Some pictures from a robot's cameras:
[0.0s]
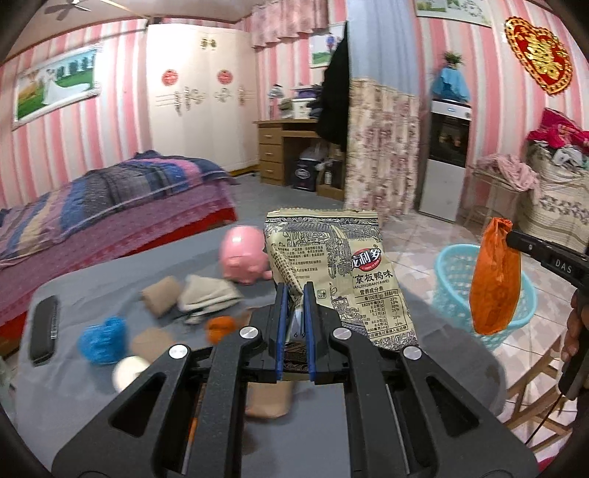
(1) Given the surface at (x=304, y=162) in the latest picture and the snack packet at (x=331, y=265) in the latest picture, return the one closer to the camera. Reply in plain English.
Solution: Between the surface at (x=304, y=162) in the latest picture and the snack packet at (x=331, y=265) in the latest picture, the one that comes first in depth is the snack packet at (x=331, y=265) in the latest picture.
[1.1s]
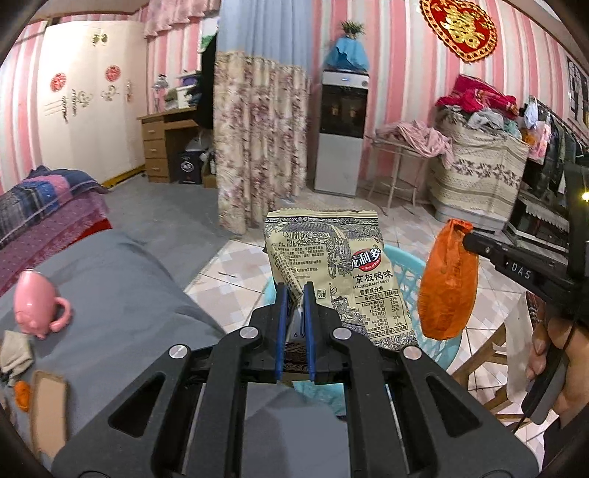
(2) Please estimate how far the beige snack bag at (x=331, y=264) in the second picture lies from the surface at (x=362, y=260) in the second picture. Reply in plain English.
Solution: Going straight from the beige snack bag at (x=331, y=264) in the second picture to the surface at (x=362, y=260) in the second picture covers 2.0 centimetres.
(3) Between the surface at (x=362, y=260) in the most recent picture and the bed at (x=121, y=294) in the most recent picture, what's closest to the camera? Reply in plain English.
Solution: Depth-wise, of the surface at (x=362, y=260) in the most recent picture and the bed at (x=121, y=294) in the most recent picture, the nearer is the surface at (x=362, y=260) in the most recent picture.
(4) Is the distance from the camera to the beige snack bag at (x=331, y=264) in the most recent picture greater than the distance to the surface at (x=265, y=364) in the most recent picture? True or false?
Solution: True.
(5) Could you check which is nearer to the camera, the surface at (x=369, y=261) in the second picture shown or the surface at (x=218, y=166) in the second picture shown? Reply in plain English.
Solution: Out of the surface at (x=369, y=261) in the second picture shown and the surface at (x=218, y=166) in the second picture shown, closest to the camera is the surface at (x=369, y=261) in the second picture shown.
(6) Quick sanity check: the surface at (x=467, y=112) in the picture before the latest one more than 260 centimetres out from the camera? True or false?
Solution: False.
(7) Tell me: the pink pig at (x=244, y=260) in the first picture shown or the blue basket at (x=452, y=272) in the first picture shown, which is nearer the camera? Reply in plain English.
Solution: Comparing the pink pig at (x=244, y=260) in the first picture shown with the blue basket at (x=452, y=272) in the first picture shown, the nearer to the camera is the pink pig.
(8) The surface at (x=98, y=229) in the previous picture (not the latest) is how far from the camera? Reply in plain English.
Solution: The camera's distance to the surface at (x=98, y=229) in the previous picture (not the latest) comes out to 78.3 centimetres.
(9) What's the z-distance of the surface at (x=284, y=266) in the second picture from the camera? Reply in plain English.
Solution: The camera sees the surface at (x=284, y=266) in the second picture at a depth of 13.2 centimetres.
